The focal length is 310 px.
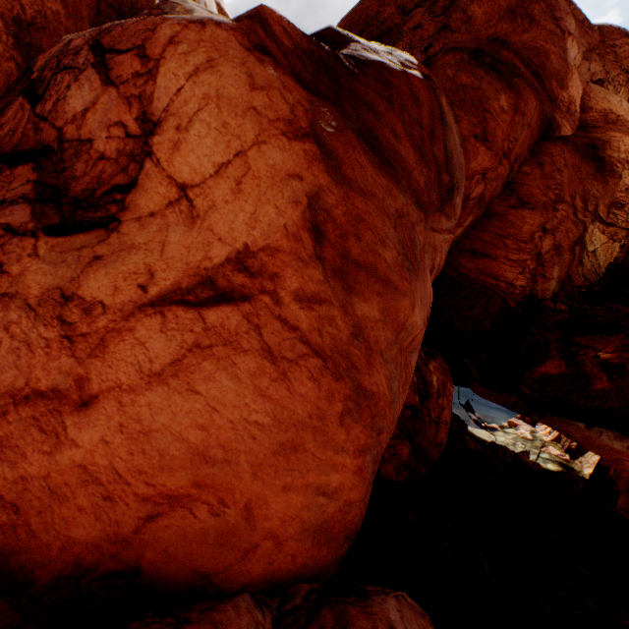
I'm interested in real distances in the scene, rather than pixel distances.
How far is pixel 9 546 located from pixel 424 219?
12.6 m

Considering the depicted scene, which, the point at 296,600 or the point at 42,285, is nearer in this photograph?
the point at 42,285

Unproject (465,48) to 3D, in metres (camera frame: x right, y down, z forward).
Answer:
(7.77, -13.70, 16.20)

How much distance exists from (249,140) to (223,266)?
2.98m

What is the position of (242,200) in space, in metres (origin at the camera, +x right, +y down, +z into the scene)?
(-1.59, -2.53, 6.94)

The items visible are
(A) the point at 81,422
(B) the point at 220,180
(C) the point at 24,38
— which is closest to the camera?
(A) the point at 81,422

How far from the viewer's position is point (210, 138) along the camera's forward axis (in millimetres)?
7016

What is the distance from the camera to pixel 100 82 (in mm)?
7449

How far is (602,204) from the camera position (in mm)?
18562

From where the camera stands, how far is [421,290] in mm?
9523

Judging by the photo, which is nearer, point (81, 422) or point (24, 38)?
point (81, 422)

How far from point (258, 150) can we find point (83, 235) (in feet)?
13.7

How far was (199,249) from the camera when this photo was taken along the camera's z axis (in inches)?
268

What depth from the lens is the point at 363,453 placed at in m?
7.73

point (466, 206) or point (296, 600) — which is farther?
point (466, 206)

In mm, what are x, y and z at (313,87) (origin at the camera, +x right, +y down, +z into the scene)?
(-41, -6370, 8844)

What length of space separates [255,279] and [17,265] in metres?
4.53

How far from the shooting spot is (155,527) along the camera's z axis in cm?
611

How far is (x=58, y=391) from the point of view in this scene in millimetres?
5719

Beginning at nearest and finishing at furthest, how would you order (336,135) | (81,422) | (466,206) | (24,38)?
(81,422), (336,135), (24,38), (466,206)

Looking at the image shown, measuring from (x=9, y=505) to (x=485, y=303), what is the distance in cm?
2024

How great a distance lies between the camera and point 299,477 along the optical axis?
6852 millimetres

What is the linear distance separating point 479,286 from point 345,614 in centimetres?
1665
